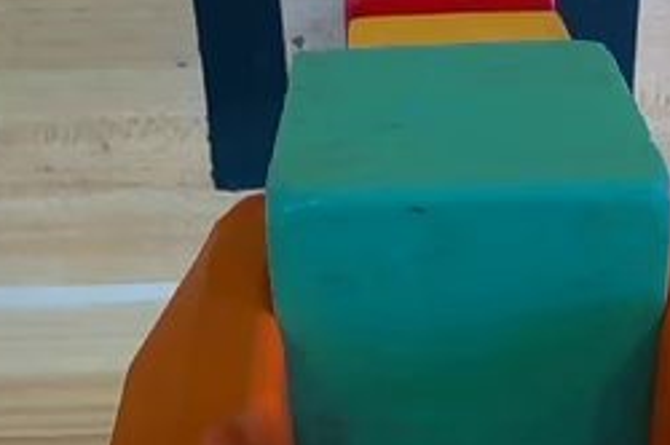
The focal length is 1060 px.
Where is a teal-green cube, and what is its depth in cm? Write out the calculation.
Location: (473, 213)
Opposite edges: (272, 275), (669, 261)
Apparent size = √((669 - 272)² + (275 - 261)²) = 397 px
True size ≈ 3.9 cm
Distance = focal length · true size / apparent size = 1060 · 3.9 / 397 = 10.4 cm
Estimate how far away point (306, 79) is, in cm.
12.4
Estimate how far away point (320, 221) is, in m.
0.103
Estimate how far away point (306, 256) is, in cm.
10.5
